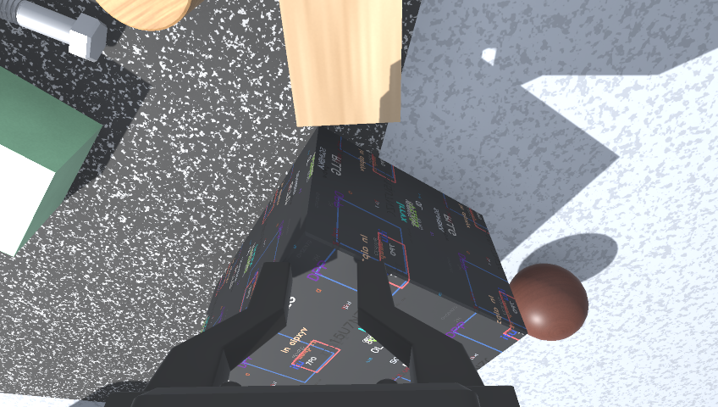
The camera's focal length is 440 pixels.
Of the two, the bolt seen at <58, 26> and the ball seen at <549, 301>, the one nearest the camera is the bolt.
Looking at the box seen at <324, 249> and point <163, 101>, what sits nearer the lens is the box seen at <324, 249>.
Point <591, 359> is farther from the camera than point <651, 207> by 8.4 cm.
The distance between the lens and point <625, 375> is 33.2 cm.
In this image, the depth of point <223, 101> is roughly 19.5 cm.
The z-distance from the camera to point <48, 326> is 28.6 cm.
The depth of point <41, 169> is 16.7 cm.
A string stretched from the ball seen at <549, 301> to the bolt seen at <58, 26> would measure 25.1 cm.
